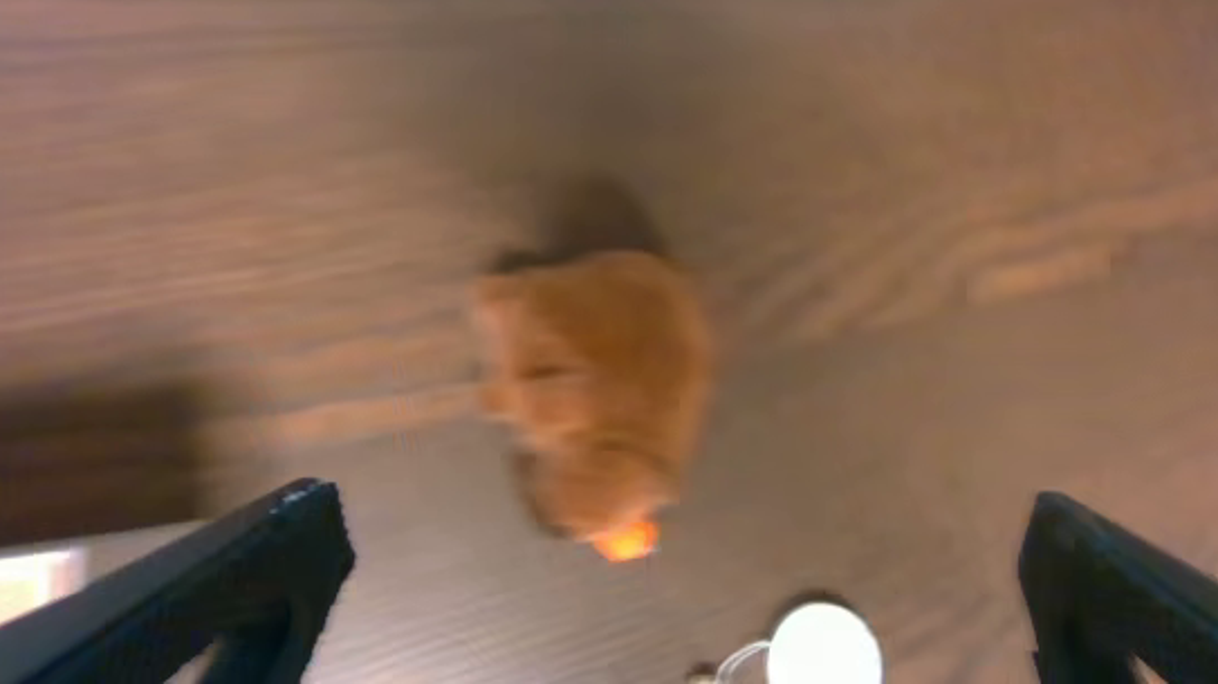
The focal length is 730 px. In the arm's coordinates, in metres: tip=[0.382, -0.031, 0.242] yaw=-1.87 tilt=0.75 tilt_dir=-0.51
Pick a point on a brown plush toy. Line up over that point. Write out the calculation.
Brown plush toy: pixel (593, 321)
Going straight down, the gripper lands at: (577, 518)
Offset right in the picture ≈ 0.001 m
Offset up in the picture ≈ 0.071 m
Picture right, in the arm's axes = (cos(yaw), sin(yaw)) = (cos(-1.87), sin(-1.87)) = (-0.295, -0.956)
Picture up, in the arm's axes = (-sin(yaw), cos(yaw)) = (0.956, -0.295)
Move = offset right × picture right + offset up × picture up = 0.001 × (-0.295, -0.956) + 0.071 × (0.956, -0.295) = (0.068, -0.022) m
New position = tip + move = (0.382, -0.031) + (0.068, -0.022) = (0.450, -0.053) m
Distance to move = √(0.068² + (-0.022)²) = 0.071 m
Lined up already (within 0.02 m)? 0.071 ≥ 0.02, so no
